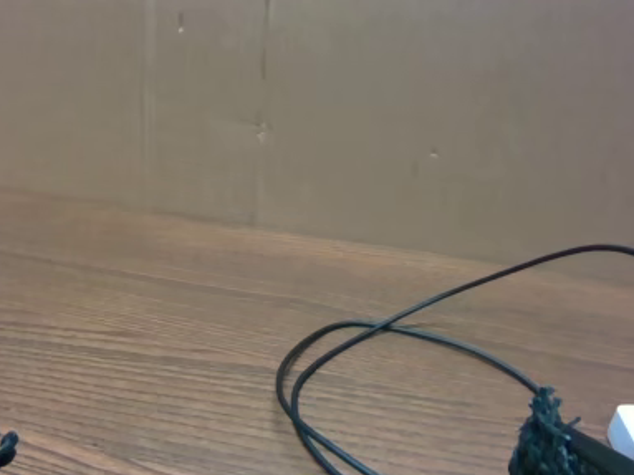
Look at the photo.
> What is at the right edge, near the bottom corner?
It is a white object with a rounded corner, only partly in view.
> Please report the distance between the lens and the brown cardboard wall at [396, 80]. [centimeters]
57.5 cm
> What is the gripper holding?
Nothing clearly visible.
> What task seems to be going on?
Possibly handling a cable.
